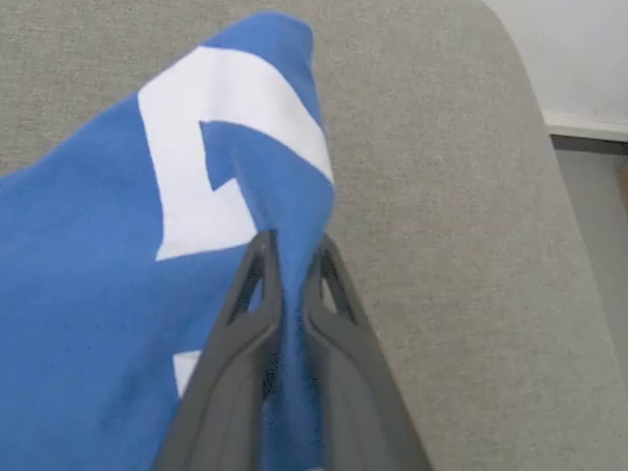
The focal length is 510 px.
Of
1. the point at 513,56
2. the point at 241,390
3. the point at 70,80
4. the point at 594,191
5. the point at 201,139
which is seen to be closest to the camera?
the point at 241,390

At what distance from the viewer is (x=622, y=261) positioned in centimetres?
76.4

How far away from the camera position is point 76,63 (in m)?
0.248

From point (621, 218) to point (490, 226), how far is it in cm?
62.1

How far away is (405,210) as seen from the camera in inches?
10.77

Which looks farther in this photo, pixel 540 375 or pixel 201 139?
pixel 540 375

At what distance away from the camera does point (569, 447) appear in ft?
0.851

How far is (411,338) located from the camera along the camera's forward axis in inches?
9.75

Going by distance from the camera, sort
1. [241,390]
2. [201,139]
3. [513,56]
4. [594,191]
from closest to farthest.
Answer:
[241,390]
[201,139]
[513,56]
[594,191]

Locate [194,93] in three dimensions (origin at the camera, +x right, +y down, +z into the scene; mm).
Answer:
(-29, -35, 121)

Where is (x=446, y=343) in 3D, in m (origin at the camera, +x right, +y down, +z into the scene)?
(0.063, 0.051, 0.254)

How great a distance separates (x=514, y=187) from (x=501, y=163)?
16 mm

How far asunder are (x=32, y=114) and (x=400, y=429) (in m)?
0.234

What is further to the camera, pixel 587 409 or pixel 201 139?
pixel 587 409

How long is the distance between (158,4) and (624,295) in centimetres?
73.6

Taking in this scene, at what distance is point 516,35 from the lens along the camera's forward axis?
0.557 meters

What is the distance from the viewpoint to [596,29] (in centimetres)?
55.3

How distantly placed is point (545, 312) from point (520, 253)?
0.109 ft

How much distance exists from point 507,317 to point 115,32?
258mm

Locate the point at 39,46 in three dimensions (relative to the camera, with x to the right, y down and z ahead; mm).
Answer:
(-141, -96, 246)

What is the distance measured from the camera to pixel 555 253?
11.83 inches

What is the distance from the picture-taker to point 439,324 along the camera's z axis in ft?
0.840
